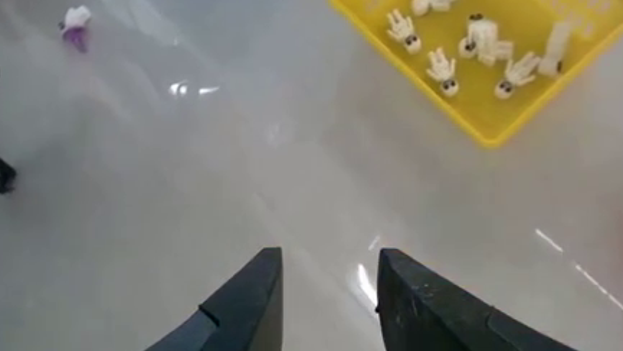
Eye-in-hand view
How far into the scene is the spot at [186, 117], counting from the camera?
40.5 cm
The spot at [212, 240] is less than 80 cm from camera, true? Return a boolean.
True
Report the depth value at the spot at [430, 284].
8.7 cm
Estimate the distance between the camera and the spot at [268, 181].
37.4 cm
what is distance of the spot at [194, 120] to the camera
40.2 cm
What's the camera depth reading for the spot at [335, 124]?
36.3 cm
